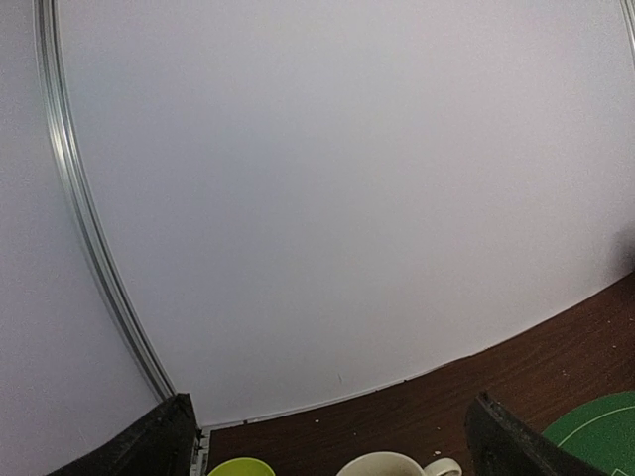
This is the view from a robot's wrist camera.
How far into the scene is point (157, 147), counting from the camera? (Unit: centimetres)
around 42.1cm
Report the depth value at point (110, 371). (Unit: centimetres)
around 40.0cm
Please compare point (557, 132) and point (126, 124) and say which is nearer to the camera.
point (126, 124)
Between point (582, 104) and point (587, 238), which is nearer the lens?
point (582, 104)
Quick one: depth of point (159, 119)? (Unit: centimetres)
around 41.0cm
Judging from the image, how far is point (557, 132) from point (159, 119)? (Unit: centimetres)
around 68.4cm
